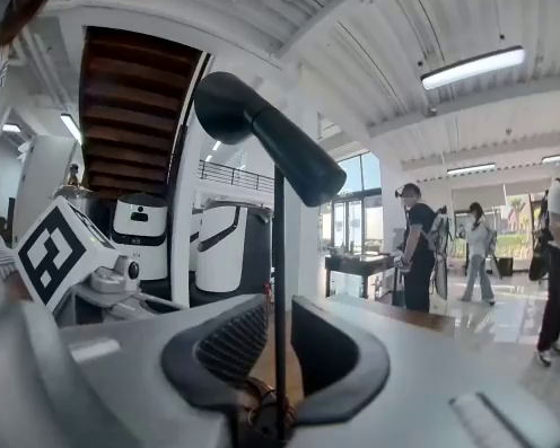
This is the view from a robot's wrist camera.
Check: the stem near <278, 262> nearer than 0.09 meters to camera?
no
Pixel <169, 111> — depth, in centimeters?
Maybe 153.8 centimeters.
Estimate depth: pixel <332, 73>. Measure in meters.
It's about 1.528 meters away.
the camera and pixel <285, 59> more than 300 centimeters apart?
no
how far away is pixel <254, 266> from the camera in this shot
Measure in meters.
1.586 meters, roughly.
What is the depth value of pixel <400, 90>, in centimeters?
Roughly 154.2 centimeters.
